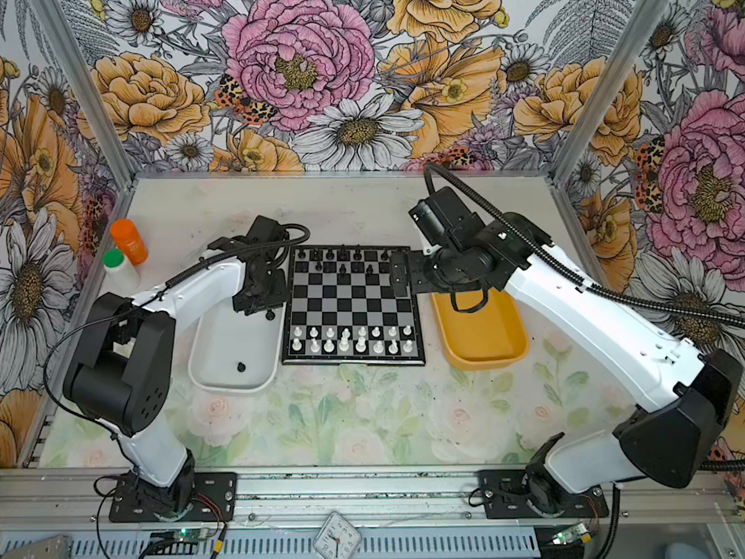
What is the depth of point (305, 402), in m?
0.854
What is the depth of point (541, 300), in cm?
49.9
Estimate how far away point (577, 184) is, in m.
1.218
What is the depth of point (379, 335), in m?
0.920
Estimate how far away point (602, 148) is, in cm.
110.7
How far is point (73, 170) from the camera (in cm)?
103.2
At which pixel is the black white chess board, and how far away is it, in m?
(342, 304), 0.972 m
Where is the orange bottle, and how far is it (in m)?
(127, 237), 1.002 m
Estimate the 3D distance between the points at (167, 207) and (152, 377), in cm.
76.3
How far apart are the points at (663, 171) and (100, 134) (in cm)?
126.7
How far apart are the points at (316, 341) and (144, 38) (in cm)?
74.4
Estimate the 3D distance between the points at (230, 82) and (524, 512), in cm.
101.6
